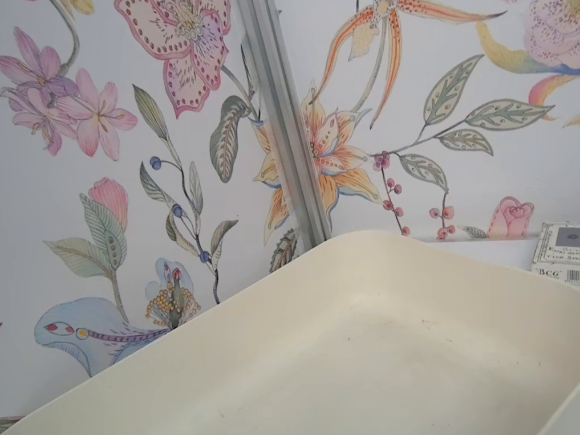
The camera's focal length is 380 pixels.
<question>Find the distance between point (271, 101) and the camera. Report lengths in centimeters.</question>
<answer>53.7</answer>
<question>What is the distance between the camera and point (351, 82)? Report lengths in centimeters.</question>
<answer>50.5</answer>
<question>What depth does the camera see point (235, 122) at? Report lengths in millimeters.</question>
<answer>490</answer>
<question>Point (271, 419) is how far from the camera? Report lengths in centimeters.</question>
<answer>30.6</answer>
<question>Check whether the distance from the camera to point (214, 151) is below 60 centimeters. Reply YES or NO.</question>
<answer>YES</answer>
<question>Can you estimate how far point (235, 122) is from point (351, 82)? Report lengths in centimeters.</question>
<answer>15.7</answer>
